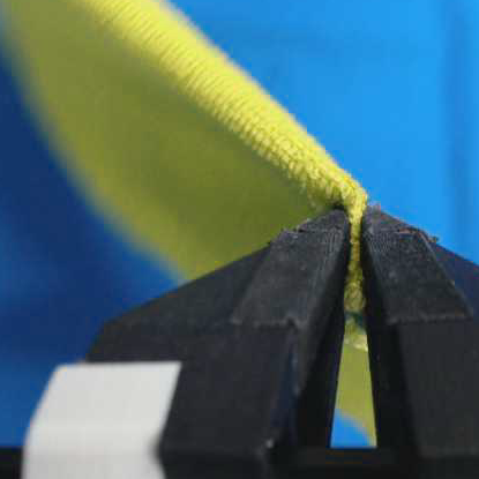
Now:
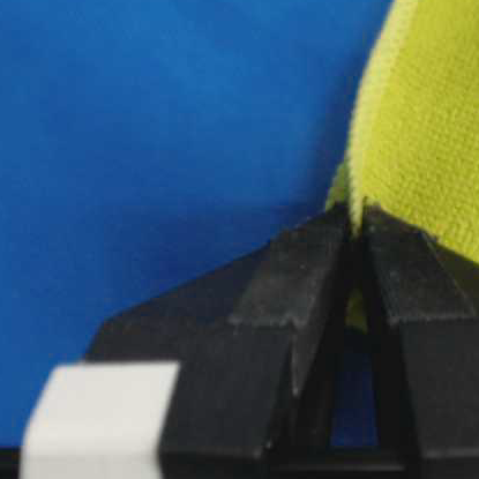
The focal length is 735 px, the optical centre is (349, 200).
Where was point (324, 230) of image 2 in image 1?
on the gripper
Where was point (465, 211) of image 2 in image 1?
out of view
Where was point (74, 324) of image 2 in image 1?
out of view
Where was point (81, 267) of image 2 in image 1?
out of view
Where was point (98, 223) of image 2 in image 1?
out of view
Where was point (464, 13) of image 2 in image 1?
out of view
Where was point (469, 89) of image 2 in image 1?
out of view
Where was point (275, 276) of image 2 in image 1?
on the gripper
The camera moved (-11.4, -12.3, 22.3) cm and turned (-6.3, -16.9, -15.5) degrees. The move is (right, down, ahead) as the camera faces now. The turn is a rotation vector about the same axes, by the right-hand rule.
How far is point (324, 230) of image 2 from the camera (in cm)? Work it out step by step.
Match in image 1: it moves with the camera, so can't triangulate
Depth ≈ 12.8 cm
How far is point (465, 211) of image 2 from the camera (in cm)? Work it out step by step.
Match in image 1: out of view, so can't triangulate
Depth ≈ 16.3 cm
